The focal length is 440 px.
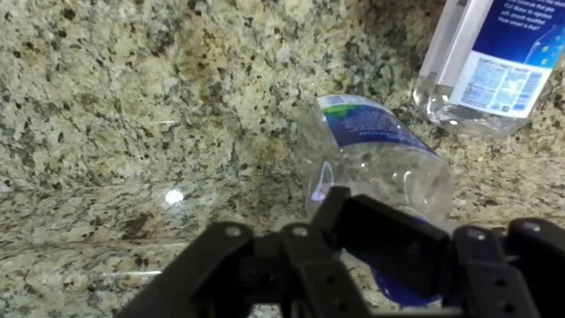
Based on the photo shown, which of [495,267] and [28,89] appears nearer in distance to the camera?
[495,267]

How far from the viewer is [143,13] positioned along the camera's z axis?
0.292 meters

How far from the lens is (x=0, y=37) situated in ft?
0.977

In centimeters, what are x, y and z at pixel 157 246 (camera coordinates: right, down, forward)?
(-7.5, 5.2, 26.1)

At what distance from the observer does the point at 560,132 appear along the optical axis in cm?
33.7

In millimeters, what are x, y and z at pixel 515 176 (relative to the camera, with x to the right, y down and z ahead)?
(167, 13, 325)

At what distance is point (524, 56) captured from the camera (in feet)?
0.792

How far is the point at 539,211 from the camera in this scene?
0.938ft

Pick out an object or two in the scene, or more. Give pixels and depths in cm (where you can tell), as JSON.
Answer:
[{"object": "granite counter", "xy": [72, 100], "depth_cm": 32.0}, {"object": "water bottle", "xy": [382, 161]}]

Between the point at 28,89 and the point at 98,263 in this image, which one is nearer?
the point at 98,263

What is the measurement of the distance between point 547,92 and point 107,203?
330mm

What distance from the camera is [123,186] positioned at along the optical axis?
0.350 meters

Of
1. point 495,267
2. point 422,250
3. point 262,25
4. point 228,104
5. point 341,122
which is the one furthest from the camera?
point 228,104

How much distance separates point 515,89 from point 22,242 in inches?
12.66

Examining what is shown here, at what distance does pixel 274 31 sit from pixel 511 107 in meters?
0.152

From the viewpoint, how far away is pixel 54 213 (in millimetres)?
323

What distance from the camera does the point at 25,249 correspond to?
26.6cm

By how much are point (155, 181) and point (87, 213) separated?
0.057 meters
